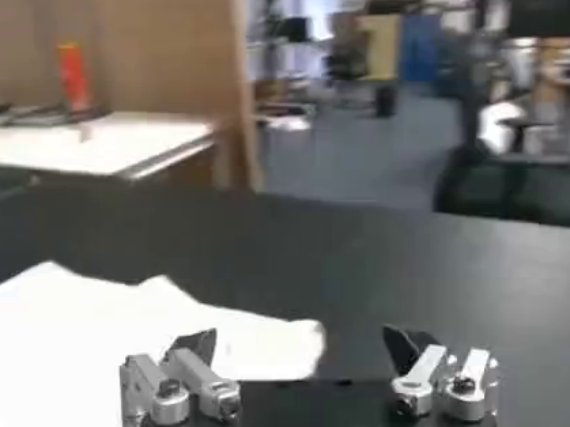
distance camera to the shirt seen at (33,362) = 0.352 m
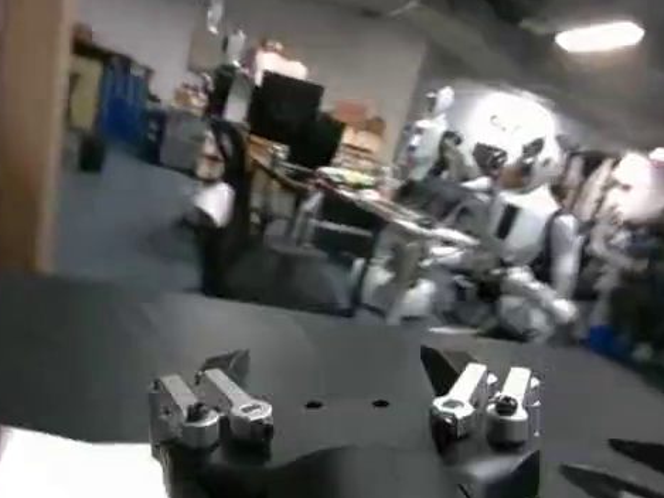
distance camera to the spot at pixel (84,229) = 3.239 m
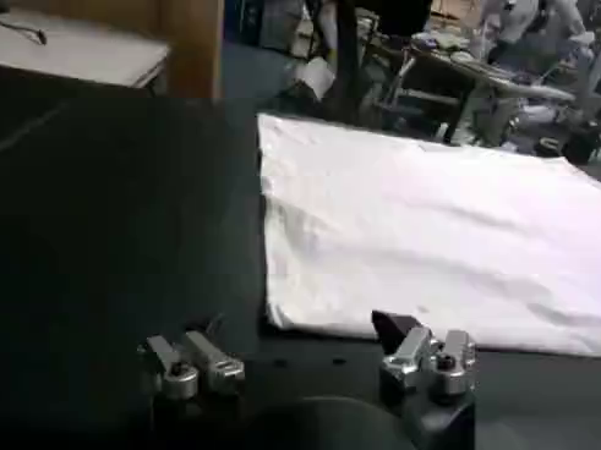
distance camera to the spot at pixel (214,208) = 0.436 m
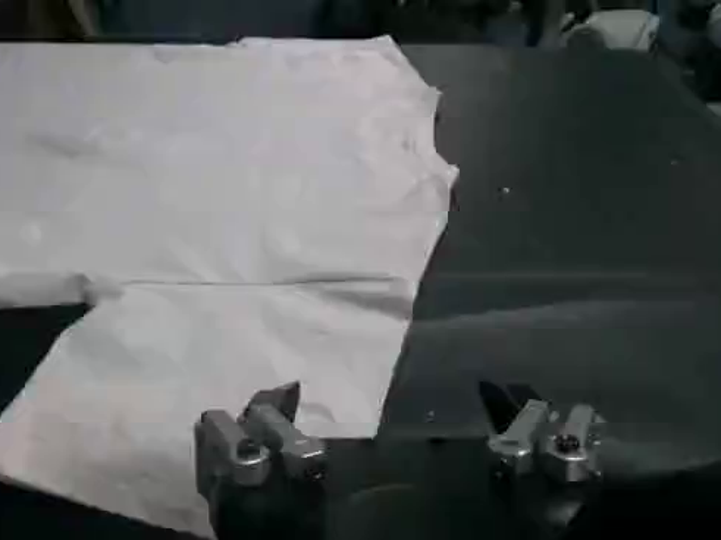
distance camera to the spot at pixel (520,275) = 0.327 m
